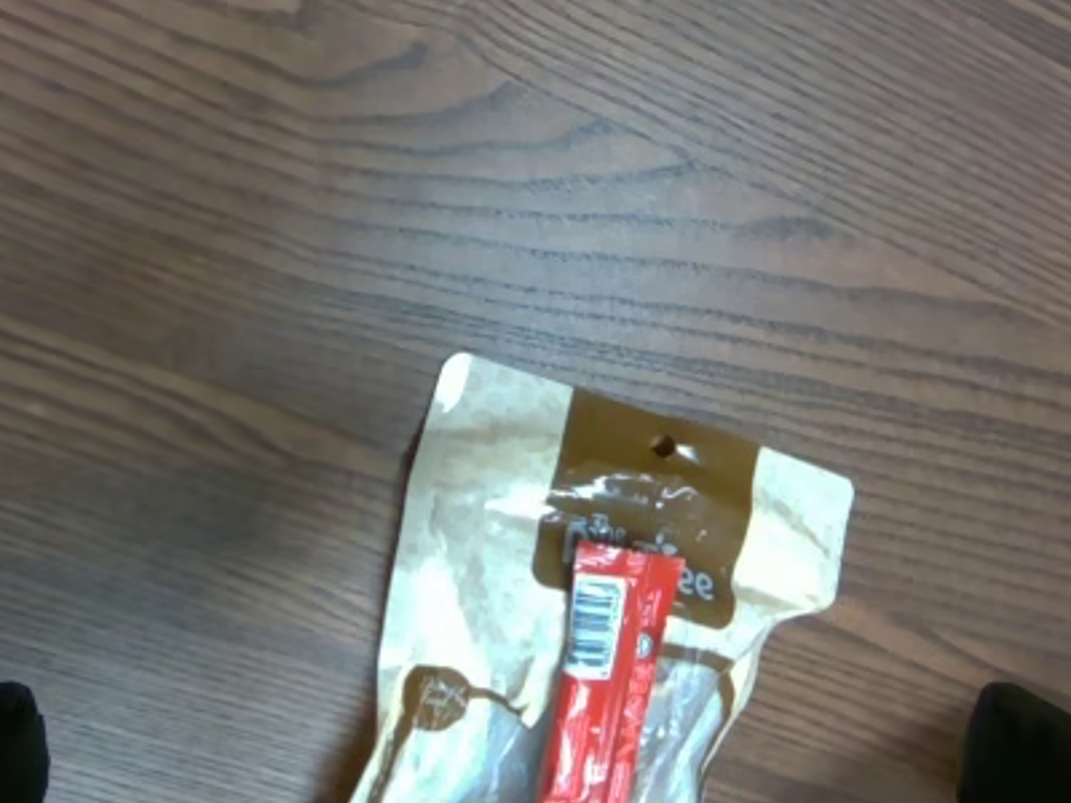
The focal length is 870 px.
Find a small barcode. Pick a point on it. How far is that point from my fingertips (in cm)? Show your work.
Where the fingertips would meet: at (480, 733), depth ≈ 9.5 cm
Small barcode: at (595, 614), depth ≈ 26.4 cm
Forward = object depth − fingertip depth = 26.4 − 9.5 = 16.9 cm
Right of the fingertips ≈ 3.3 cm
Down from the fingertips ≈ 2.4 cm
Straight-line distance = √(forward² + right² + down²) = √(16.9² + 3.3² + 2.4²) = 17.4 cm
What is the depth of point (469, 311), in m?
0.279
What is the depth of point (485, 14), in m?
0.265
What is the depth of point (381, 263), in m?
0.272
